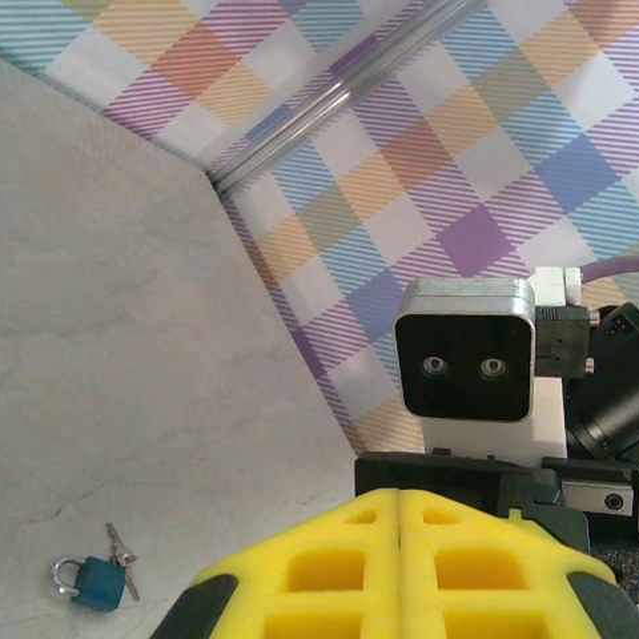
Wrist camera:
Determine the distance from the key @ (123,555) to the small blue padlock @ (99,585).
0.032 m
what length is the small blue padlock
0.039 m
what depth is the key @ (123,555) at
0.325 m
